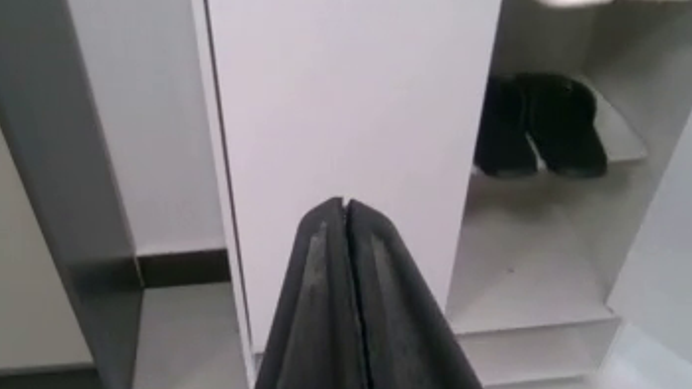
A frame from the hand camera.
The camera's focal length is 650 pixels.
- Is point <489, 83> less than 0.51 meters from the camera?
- nope
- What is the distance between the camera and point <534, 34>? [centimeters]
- 88.6 centimeters
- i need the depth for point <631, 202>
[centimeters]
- 80.0 centimeters
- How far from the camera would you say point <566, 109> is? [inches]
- 31.5 inches
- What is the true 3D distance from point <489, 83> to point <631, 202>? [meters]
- 0.219 meters
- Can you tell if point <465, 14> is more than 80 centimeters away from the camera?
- nope
